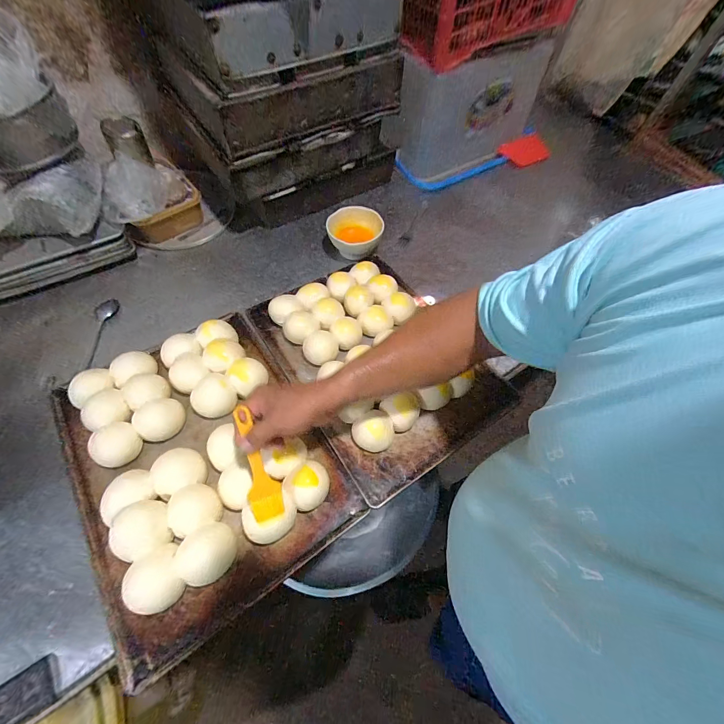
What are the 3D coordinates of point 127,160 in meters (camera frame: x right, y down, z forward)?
(-0.480, -0.413, 0.676)

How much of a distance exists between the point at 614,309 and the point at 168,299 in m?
0.741

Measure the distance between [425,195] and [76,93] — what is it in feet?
2.618

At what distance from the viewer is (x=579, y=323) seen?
0.261 m

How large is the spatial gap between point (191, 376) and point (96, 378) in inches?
5.55

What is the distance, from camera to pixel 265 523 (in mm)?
420

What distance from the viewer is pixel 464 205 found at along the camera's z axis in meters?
0.934

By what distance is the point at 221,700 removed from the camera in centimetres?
93.4

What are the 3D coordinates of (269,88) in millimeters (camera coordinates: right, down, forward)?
(-155, -456, 552)

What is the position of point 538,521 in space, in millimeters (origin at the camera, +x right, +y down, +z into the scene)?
(142, 128, 266)

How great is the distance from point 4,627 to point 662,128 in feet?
6.439

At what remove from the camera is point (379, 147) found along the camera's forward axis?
797 millimetres

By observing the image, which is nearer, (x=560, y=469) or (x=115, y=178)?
(x=560, y=469)

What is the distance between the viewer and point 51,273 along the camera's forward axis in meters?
0.651

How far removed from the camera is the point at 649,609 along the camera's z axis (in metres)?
0.166

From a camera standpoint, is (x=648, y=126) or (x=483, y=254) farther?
(x=648, y=126)

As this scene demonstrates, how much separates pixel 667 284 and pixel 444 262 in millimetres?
615

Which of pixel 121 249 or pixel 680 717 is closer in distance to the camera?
pixel 680 717

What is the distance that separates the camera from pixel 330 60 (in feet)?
1.868

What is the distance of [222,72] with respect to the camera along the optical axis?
0.502 meters

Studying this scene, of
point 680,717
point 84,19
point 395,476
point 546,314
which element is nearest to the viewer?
point 680,717

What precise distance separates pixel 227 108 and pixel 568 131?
44.44 inches

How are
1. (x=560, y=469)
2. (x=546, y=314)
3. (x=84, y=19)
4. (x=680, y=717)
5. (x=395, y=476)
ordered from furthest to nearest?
(x=84, y=19) → (x=395, y=476) → (x=546, y=314) → (x=560, y=469) → (x=680, y=717)
